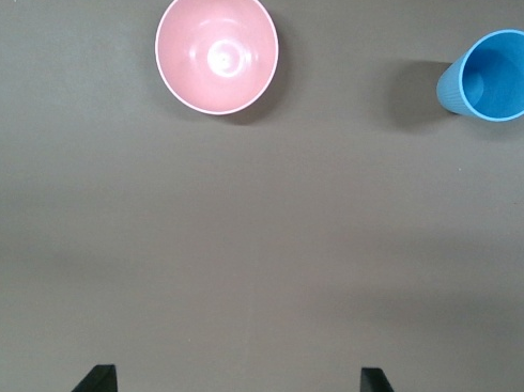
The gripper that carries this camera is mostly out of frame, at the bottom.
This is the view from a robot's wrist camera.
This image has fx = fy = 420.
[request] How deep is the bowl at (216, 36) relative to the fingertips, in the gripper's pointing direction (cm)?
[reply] 35.1 centimeters
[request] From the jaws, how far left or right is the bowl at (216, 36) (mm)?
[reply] left: 49 millimeters
